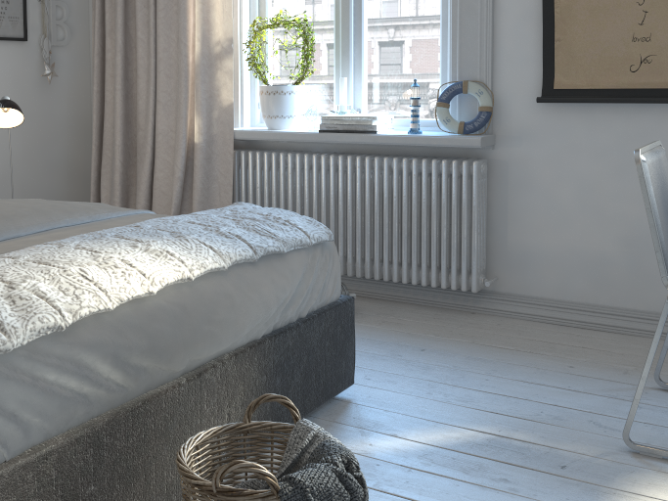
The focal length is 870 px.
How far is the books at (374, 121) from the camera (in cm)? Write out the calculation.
Opposite edges: (321, 121), (393, 121)
Real span ≈ 32.5 cm
Apparent span = 393 - 321 = 72 px
Distance = focal length · real span / apparent span = 870 · 32.5 / 72 = 392.7 cm
